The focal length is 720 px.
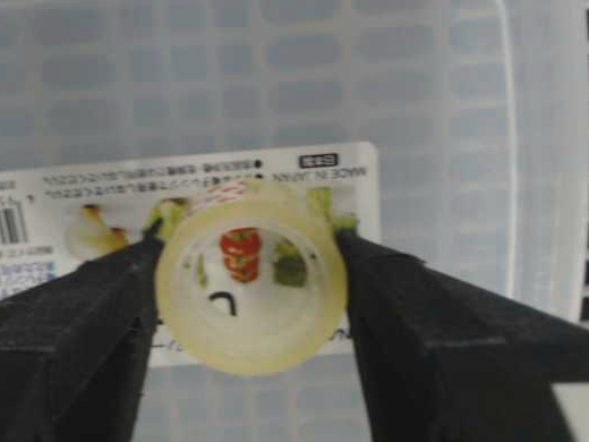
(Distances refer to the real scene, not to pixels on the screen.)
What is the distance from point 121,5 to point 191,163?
0.037 metres

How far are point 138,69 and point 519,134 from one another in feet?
0.281

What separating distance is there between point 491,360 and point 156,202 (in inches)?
3.73

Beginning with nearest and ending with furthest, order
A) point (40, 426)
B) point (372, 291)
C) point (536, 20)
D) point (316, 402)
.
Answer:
point (40, 426) < point (372, 291) < point (536, 20) < point (316, 402)

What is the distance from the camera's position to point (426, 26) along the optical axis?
6.14 inches

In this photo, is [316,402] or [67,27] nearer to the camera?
[67,27]

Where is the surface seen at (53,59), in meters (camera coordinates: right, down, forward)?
(-0.052, -0.035, 0.155)

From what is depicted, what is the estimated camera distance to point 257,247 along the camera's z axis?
168 millimetres

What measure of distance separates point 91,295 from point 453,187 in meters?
0.087

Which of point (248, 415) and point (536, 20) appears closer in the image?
point (536, 20)

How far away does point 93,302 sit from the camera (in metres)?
0.119

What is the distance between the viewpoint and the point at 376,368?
0.140 m

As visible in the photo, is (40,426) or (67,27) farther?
(67,27)

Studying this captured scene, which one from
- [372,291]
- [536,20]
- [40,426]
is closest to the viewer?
[40,426]

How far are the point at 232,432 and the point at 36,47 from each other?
4.14 inches

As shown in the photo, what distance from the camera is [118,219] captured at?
0.544ft

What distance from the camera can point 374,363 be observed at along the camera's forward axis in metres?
0.142

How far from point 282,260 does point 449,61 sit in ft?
0.190

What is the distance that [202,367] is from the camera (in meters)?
0.179

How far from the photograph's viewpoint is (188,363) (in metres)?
0.178

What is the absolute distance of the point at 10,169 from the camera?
0.161 m

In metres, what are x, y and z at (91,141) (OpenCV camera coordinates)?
(-0.046, -0.018, 0.160)

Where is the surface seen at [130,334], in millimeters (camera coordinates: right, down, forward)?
(-33, 23, 145)
